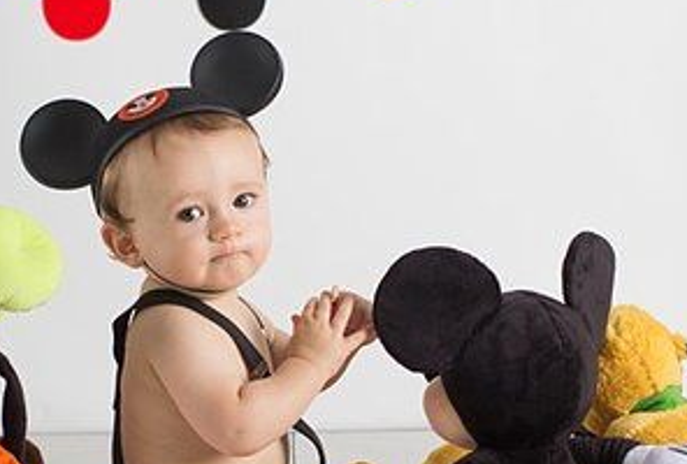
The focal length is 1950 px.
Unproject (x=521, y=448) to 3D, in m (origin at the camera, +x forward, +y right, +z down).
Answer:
(1.88, 0.17, 0.21)

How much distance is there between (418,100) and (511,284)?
0.32 m

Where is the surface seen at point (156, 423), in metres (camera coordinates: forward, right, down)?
(1.91, -0.18, 0.19)

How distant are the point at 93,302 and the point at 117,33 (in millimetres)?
425

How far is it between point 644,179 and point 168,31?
2.55ft

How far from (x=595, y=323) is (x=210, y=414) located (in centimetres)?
40

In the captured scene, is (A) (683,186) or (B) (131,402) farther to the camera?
(A) (683,186)

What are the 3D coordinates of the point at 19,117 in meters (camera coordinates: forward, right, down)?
(3.00, -0.50, -0.18)

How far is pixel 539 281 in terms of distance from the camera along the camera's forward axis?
10.1 feet

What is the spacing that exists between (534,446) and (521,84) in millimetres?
1239

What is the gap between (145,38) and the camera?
2.98 metres

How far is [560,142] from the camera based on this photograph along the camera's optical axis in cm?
305

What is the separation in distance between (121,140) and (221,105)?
11 cm

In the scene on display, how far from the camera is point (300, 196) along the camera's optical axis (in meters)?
3.03

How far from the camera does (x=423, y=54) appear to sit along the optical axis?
9.90 ft

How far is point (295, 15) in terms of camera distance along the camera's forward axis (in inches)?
118

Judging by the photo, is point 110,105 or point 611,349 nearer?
point 611,349

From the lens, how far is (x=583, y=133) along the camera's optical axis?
3.05m

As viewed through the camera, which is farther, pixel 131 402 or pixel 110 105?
pixel 110 105

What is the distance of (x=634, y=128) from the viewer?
121 inches

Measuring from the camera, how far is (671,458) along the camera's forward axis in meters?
1.86
